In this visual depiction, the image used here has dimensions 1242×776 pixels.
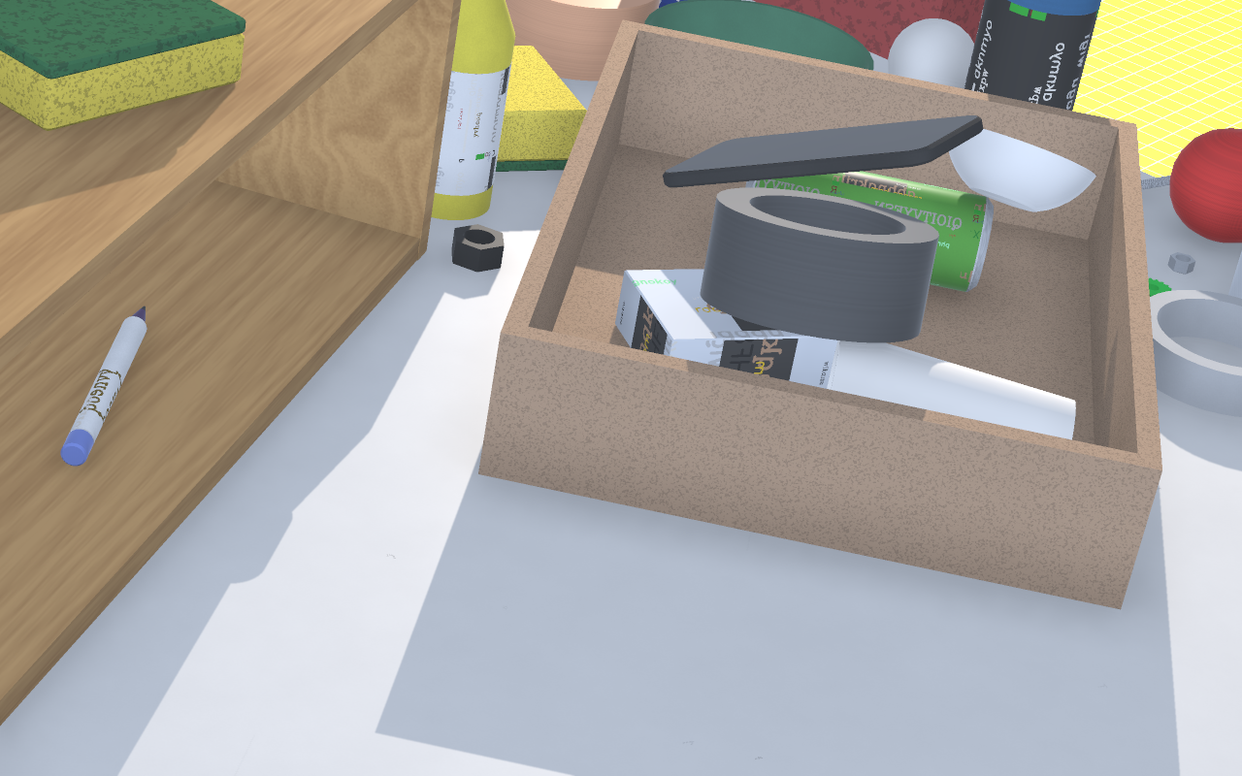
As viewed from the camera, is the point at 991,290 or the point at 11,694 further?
the point at 991,290

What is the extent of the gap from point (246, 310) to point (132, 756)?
0.339 metres

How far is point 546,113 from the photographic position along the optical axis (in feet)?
5.012

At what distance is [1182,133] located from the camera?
350.8 centimetres

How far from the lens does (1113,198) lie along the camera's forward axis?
4.905 ft

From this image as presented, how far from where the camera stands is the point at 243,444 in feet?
4.031

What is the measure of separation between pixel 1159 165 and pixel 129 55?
8.112 ft

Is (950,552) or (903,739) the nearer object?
(903,739)

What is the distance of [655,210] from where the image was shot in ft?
4.977

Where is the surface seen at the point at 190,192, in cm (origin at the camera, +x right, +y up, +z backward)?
(-17.0, 7.7, -107.4)

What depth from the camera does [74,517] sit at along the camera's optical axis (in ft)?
3.753

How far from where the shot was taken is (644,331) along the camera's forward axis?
4.438ft

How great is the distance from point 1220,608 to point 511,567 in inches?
13.03

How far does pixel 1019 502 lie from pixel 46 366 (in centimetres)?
44.8

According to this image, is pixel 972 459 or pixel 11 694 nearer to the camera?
pixel 11 694

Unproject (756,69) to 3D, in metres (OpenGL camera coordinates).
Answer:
(0.077, 0.182, -1.554)

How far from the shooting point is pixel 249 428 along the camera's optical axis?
123.1 cm
